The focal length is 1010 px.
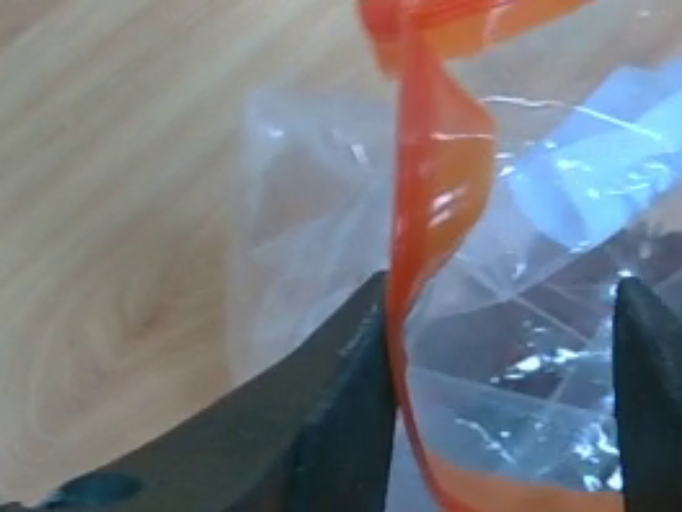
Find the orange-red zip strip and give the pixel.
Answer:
(440,161)

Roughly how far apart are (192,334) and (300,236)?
0.042 meters

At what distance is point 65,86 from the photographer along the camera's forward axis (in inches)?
12.05

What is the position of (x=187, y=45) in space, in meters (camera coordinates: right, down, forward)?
(-0.046, -0.064, 0.315)

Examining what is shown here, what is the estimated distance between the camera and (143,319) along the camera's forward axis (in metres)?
0.306

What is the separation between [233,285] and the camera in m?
0.313

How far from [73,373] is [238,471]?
0.748ft

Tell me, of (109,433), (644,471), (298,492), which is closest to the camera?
(298,492)

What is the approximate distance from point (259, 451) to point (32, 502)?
228 millimetres

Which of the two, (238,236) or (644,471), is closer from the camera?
(644,471)

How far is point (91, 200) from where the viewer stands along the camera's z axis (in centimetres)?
30.6

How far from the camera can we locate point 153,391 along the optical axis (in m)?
0.305

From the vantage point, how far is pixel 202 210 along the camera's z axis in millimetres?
312

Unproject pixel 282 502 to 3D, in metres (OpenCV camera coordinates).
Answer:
(-0.004, 0.018, 0.078)

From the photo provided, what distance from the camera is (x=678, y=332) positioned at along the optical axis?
4.61 inches

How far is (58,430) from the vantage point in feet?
0.981

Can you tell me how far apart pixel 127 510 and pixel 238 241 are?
0.800ft
